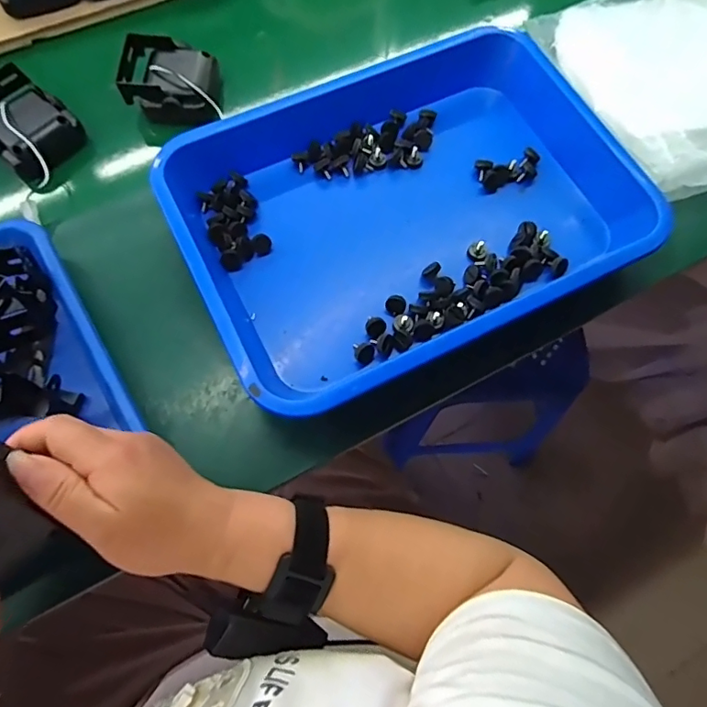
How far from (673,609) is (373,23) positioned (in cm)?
130.0

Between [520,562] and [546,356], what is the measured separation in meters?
0.49

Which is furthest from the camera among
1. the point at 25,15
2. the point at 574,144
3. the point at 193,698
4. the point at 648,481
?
the point at 648,481

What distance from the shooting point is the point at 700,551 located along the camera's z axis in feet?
3.59

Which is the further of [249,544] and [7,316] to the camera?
[7,316]

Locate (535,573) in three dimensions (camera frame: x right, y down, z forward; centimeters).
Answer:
(11.6, 13.9, 32.8)

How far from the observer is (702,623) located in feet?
3.49

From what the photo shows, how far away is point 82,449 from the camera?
0.27 metres

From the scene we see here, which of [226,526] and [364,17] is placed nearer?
[226,526]

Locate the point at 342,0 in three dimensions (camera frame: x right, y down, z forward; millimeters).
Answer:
(-17, -577, 870)

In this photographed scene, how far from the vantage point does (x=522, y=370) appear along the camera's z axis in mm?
777

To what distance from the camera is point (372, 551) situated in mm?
308

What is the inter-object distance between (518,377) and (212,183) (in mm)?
523

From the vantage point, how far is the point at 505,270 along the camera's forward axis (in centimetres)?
43.1

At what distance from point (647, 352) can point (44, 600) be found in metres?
1.07

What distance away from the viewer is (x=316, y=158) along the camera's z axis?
18.80 inches

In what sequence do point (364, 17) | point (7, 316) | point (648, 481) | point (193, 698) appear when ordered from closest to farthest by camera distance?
1. point (193, 698)
2. point (7, 316)
3. point (364, 17)
4. point (648, 481)

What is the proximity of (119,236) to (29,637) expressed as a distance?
0.39m

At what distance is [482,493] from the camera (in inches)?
44.23

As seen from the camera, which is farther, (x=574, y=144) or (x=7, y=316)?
(x=574, y=144)

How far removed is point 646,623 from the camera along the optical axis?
1101 mm

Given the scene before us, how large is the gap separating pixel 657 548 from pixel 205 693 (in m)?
1.15

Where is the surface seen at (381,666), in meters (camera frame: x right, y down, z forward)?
(0.015, 0.169, 0.281)
